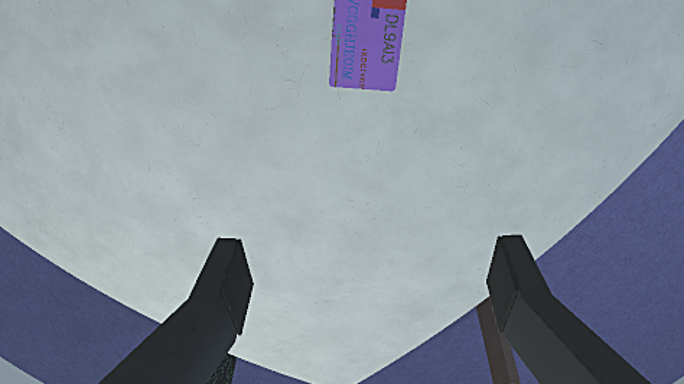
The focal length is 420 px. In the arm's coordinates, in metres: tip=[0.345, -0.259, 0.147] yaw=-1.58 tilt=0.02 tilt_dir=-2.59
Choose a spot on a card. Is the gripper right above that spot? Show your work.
Card: pixel (367, 35)
Spot straight below the gripper: (364, 38)
Error right in the image ≈ 0.002 m
Error up in the image ≈ 0.002 m
Image right, in the arm's axes = (cos(yaw), sin(yaw)) = (cos(-1.58), sin(-1.58)) = (-0.009, -1.000)
Image up, in the arm's axes = (-sin(yaw), cos(yaw)) = (1.000, -0.009)
Move = error right × image right + error up × image up = 0.002 × (-0.009, -1.000) + 0.002 × (1.000, -0.009) = (0.002, -0.002) m
Goal = tip + move = (0.345, -0.259) + (0.002, -0.002) = (0.347, -0.261) m
Length of the move = √(0.002² + (-0.002)²) = 0.003 m
Lined up (within 0.02 m)? 0.003 < 0.02, so yes
